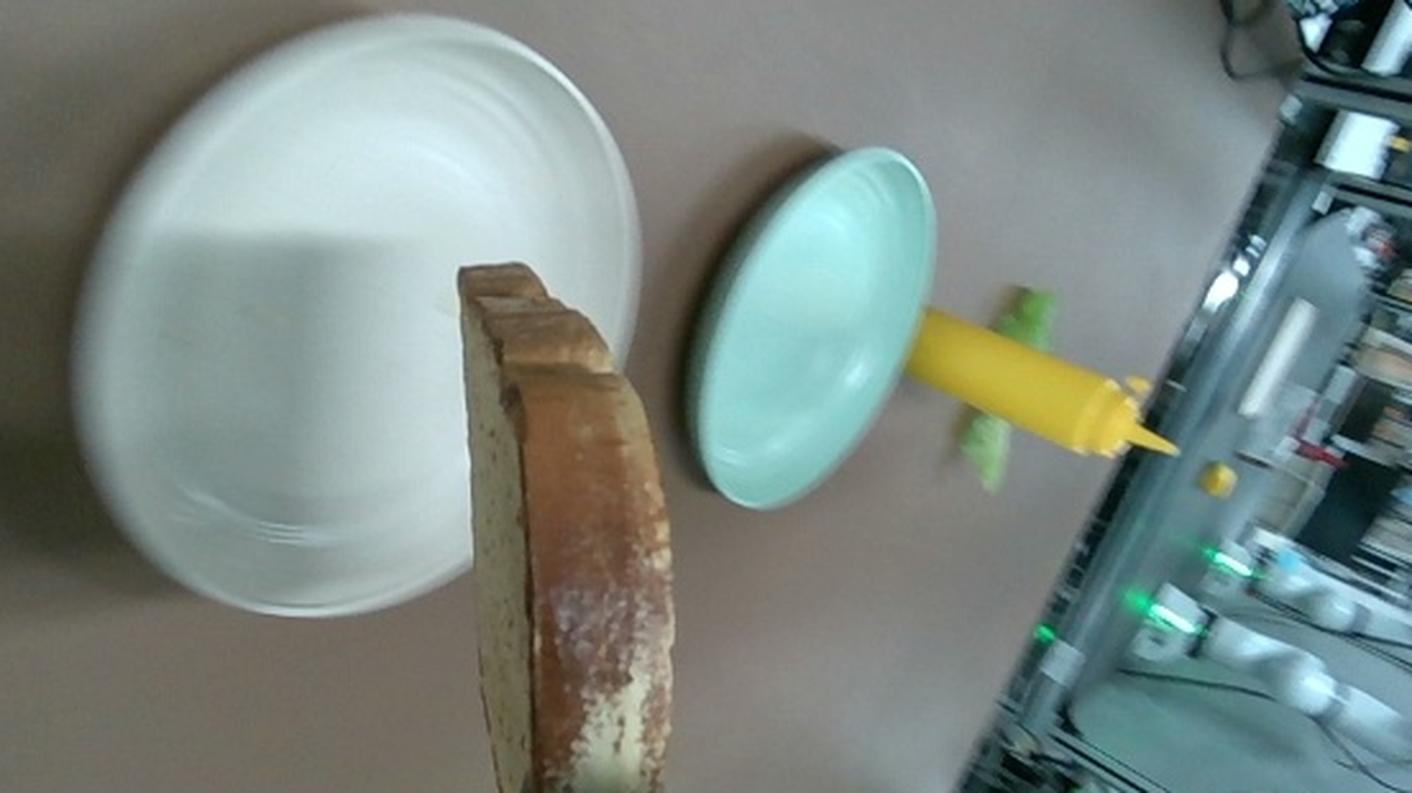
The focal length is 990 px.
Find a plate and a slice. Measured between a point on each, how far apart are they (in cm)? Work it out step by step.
Plate: pixel (272, 420), depth ≈ 31.3 cm
Slice: pixel (574, 561), depth ≈ 11.8 cm
Gap across the image ≈ 11.3 cm
Depth gap = 31.3 − 11.8 = 19.5 cm
Straight-line distance = √(gap across the image² + depth gap²) = √(11.3² + 19.5²) = 22.5 cm
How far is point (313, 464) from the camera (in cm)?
33.2
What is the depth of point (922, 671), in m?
1.088
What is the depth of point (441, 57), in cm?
29.5
